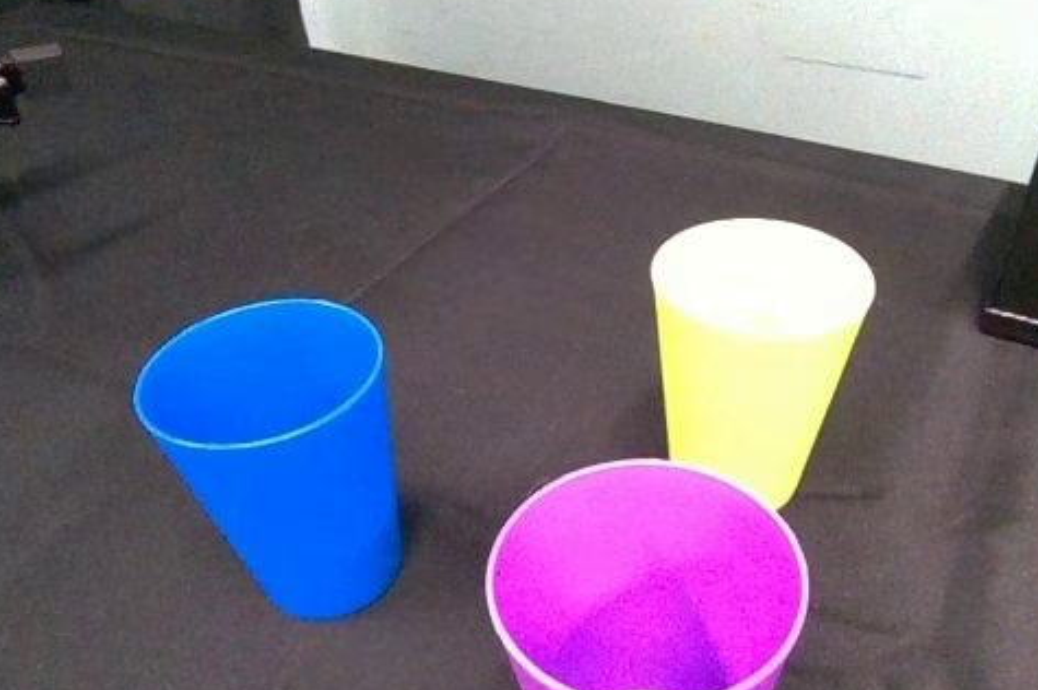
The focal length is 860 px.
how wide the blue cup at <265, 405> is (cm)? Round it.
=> roughly 6 centimeters
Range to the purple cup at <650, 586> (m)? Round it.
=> roughly 0.21 meters
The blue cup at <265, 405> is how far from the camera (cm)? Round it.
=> roughly 26 centimeters
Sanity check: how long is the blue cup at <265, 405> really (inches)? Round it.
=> roughly 4 inches
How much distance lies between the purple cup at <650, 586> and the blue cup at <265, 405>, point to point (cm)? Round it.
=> roughly 13 centimeters
